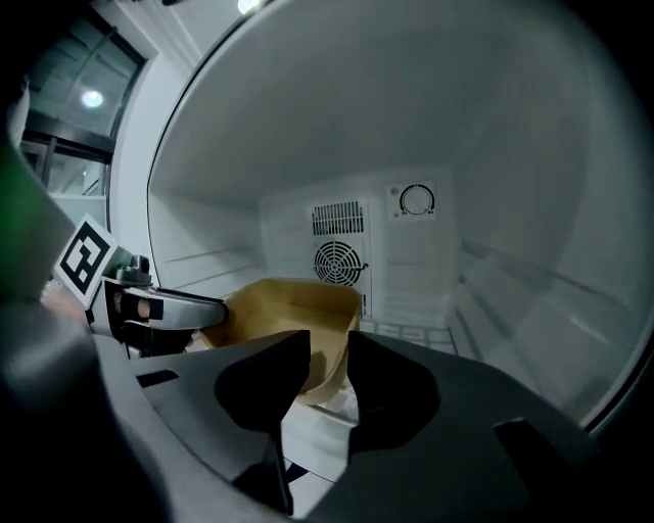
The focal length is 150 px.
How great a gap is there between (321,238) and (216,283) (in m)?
0.200

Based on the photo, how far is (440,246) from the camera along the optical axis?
7.01 inches

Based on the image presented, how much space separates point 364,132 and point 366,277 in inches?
7.45

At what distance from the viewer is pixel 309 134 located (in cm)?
10.9

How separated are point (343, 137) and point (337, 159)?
0.049 metres

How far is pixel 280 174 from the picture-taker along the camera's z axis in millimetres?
191

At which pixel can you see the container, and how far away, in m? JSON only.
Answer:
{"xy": [292, 307], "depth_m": 0.176}

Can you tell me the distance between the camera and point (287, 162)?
0.527 feet

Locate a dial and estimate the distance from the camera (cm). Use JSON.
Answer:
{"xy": [417, 200], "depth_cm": 18.2}

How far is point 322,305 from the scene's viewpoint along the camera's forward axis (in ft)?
0.519

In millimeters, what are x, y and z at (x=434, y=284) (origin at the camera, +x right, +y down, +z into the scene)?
(148, 38, 190)

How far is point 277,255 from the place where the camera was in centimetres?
31.3

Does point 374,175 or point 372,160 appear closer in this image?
point 372,160

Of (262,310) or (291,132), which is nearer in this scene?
(291,132)

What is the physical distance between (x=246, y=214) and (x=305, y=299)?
0.223m

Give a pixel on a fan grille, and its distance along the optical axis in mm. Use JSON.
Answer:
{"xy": [337, 263], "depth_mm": 243}

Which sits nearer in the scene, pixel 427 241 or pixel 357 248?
pixel 427 241

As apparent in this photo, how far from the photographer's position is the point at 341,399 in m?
0.115

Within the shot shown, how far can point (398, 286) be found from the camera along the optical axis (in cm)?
21.7

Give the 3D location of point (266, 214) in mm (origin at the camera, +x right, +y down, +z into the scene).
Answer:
(-131, -91, 304)
